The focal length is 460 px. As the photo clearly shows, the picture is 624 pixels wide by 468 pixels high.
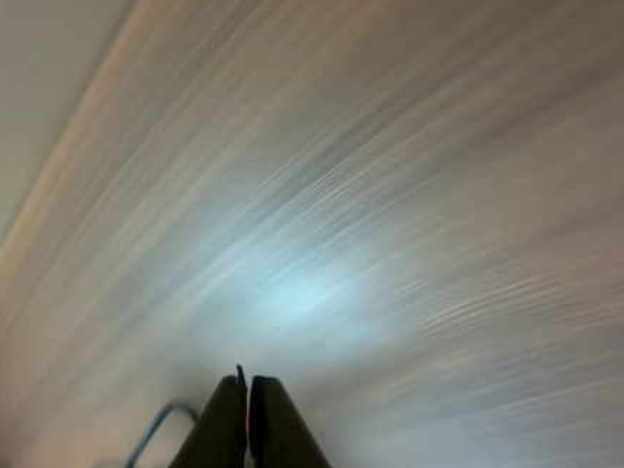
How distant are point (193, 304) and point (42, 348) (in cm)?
33.6

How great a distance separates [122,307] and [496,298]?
14.38 inches

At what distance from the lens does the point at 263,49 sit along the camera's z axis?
1.068ft

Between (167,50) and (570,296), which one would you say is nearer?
(570,296)

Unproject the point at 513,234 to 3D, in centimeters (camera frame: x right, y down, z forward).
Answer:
(10.6, 0.0, 26.1)

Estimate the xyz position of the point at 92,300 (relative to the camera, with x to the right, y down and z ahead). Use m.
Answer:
(-0.251, 0.076, 0.503)

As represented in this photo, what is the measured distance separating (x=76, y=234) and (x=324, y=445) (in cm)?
35.2

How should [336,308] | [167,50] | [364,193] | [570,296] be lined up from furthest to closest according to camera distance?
[167,50] > [336,308] > [364,193] > [570,296]

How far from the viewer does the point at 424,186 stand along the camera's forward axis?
282 mm

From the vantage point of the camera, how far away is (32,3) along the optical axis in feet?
1.116

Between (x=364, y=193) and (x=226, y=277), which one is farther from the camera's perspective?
(x=226, y=277)

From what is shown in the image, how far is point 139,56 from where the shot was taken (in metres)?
0.396

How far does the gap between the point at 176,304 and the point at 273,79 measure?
8.81 inches

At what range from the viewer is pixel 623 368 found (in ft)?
0.807

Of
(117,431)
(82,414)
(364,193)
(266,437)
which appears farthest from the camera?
(82,414)

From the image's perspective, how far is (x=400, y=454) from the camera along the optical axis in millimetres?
320

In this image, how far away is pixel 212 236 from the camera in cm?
38.3

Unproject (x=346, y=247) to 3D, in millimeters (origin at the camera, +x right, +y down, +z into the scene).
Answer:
(22, 9, 317)

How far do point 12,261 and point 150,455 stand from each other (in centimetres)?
34.2

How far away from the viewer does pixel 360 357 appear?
32.4 cm

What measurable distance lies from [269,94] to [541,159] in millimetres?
178

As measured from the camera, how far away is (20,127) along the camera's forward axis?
1.483 ft

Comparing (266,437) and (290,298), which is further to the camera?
(290,298)
